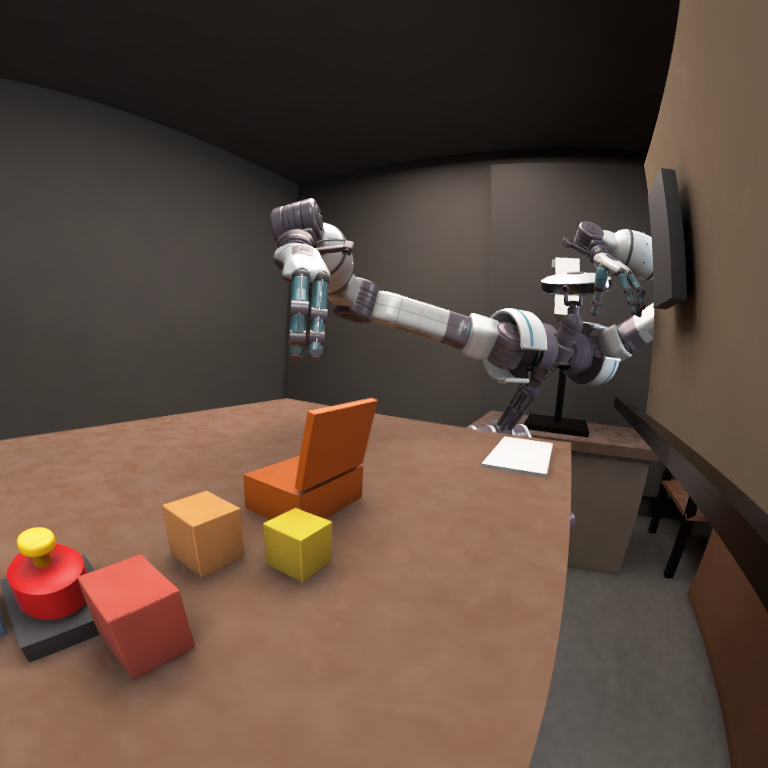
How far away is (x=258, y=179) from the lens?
2.88m

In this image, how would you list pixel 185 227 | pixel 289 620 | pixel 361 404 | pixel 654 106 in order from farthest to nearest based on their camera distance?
pixel 185 227 > pixel 654 106 > pixel 361 404 > pixel 289 620

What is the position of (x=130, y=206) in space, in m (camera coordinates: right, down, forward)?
(-1.755, -1.229, 1.902)

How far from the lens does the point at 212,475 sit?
0.55 meters

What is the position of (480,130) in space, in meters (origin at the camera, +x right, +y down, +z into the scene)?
(0.698, -1.834, 2.147)

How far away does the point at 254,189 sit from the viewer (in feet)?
9.40

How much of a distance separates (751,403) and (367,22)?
2.07 metres

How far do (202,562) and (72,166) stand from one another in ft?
8.69

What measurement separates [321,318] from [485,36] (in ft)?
6.23

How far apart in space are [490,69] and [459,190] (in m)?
1.16

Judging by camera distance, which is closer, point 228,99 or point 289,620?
point 289,620

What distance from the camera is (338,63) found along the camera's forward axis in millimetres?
1508

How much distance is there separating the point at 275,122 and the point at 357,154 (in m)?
0.80

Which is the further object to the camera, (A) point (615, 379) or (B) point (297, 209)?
(A) point (615, 379)

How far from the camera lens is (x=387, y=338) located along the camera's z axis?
2.99 metres

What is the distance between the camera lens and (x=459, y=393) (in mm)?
2734

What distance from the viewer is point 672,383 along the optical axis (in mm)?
585

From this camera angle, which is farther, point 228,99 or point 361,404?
point 228,99

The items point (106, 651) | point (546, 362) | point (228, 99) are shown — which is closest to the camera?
point (106, 651)

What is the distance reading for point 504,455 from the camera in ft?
2.45

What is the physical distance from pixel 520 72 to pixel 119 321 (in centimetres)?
294.1

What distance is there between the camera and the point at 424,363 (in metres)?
2.85

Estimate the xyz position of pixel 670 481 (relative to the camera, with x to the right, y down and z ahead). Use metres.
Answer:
(1.816, 0.618, 1.768)
